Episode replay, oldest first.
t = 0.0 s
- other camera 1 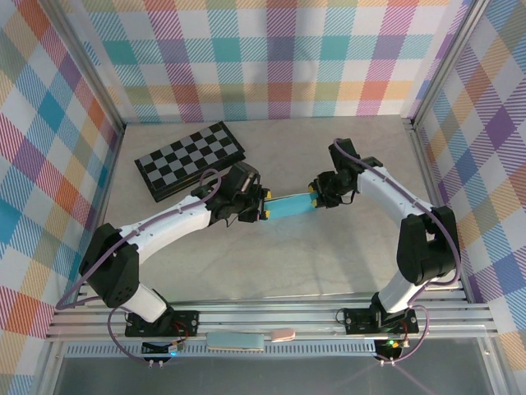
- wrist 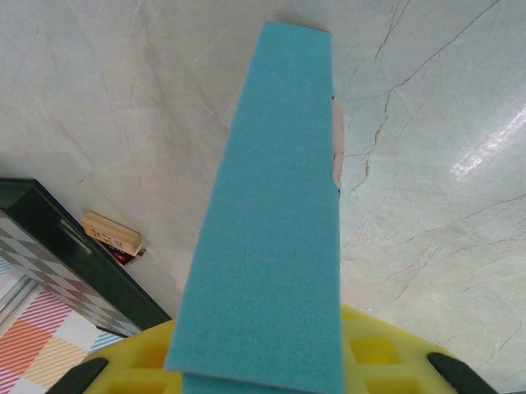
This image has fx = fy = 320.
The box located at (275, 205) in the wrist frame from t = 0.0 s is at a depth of 2.9 inches.
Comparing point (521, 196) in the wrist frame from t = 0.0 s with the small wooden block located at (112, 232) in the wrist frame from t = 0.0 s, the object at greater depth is the small wooden block located at (112, 232) in the wrist frame from t = 0.0 s.
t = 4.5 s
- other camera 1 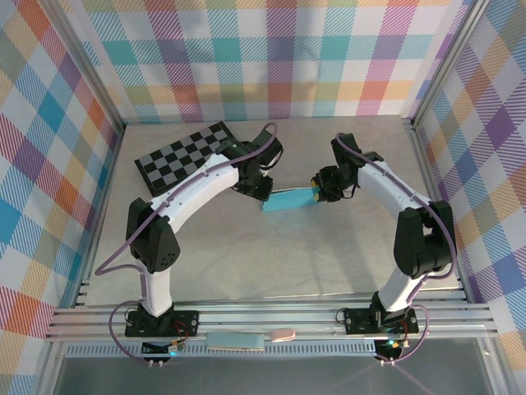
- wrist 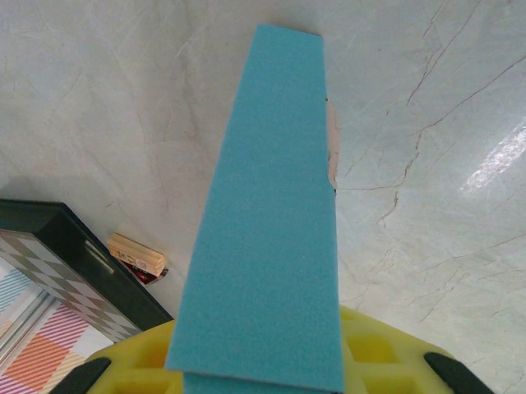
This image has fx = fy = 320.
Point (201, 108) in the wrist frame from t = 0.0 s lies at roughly 7.2 inches from the camera.
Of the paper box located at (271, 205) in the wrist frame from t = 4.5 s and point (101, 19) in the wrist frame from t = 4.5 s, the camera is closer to the paper box located at (271, 205) in the wrist frame from t = 4.5 s.
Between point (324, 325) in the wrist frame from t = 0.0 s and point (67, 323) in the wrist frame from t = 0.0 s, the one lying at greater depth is point (67, 323) in the wrist frame from t = 0.0 s.
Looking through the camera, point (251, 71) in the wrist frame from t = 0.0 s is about 4.1 inches away.
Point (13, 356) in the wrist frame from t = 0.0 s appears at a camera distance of 26.5 inches.
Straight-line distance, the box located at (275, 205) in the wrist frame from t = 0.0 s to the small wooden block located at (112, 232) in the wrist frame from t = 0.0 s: 11.9 inches.
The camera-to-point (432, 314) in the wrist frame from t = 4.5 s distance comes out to 9.6 inches.
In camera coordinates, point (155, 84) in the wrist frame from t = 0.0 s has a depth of 7.2 inches.
